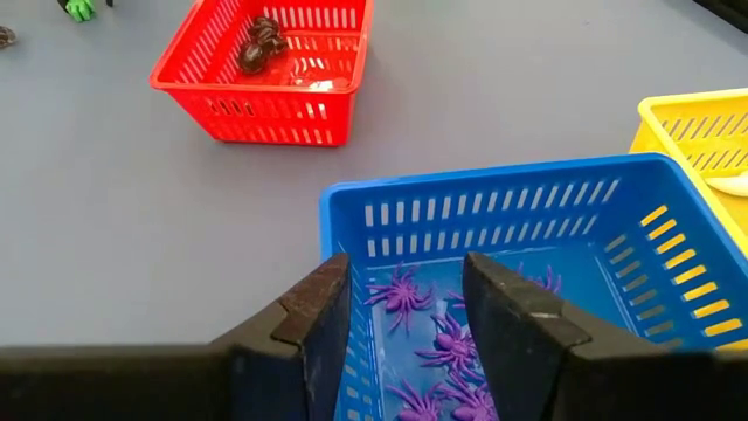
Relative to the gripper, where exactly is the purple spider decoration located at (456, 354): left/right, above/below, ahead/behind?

2.9cm right, 6.7cm down, 4.3cm forward

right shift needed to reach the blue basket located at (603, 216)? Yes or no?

Yes

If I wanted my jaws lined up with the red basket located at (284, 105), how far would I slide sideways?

5.9cm left

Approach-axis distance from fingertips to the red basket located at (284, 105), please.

12.8cm

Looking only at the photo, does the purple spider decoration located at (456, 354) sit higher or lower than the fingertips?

Lower

